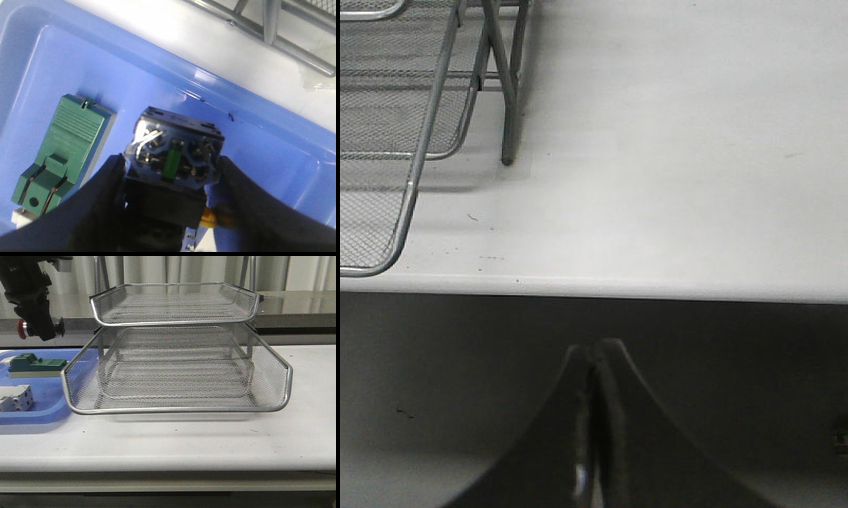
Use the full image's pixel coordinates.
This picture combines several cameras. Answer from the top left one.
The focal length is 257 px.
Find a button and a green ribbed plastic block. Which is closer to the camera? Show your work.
Button: pixel (176, 159), depth ≈ 10.3 cm
Green ribbed plastic block: pixel (66, 146), depth ≈ 23.2 cm
Depths: 10.3 < 23.2
Answer: button
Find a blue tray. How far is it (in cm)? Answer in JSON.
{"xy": [262, 126], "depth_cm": 22.7}
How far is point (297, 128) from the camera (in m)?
0.202
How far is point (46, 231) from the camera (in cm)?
6.4
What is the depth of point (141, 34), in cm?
24.4
